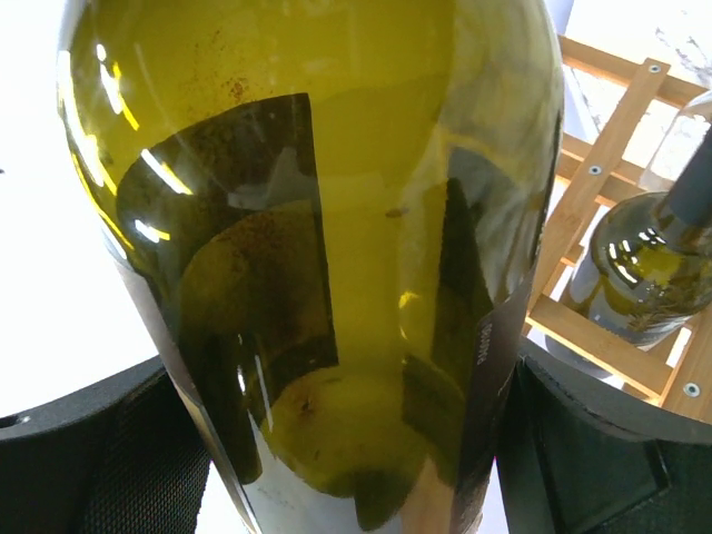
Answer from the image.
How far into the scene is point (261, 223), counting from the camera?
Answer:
From the lens, point (261, 223) is about 2.3 inches away.
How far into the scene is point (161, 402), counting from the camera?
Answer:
From the lens, point (161, 402) is about 3.9 inches away.
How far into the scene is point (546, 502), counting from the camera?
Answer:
From the lens, point (546, 502) is about 3.7 inches away.
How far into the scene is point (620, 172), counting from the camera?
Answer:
From the lens, point (620, 172) is about 13.3 inches away.
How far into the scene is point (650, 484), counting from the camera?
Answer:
From the lens, point (650, 484) is about 2.3 inches away.
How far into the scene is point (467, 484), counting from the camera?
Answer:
From the lens, point (467, 484) is about 3.6 inches away.
